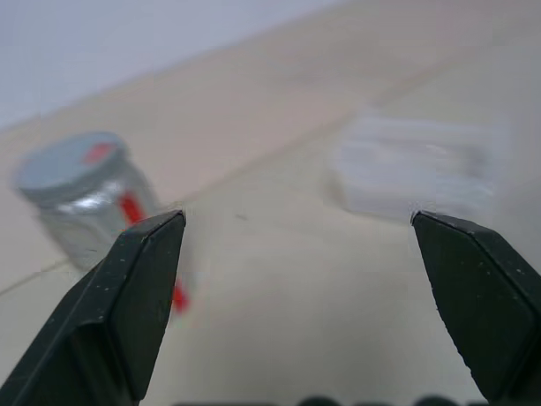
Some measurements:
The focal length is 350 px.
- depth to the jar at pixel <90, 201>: 0.158 metres
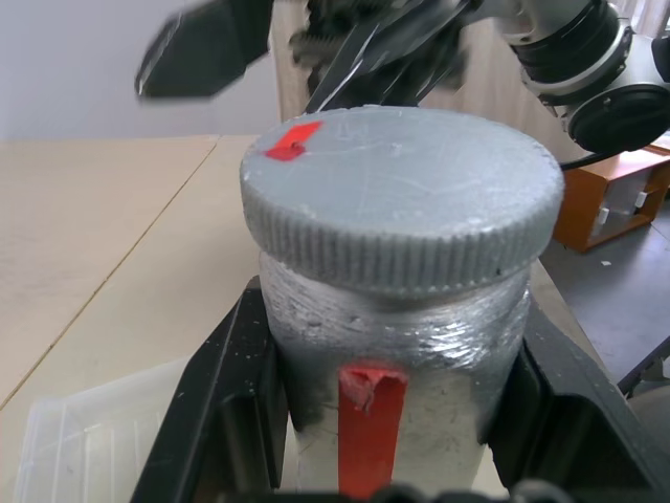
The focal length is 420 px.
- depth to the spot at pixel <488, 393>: 0.065 metres
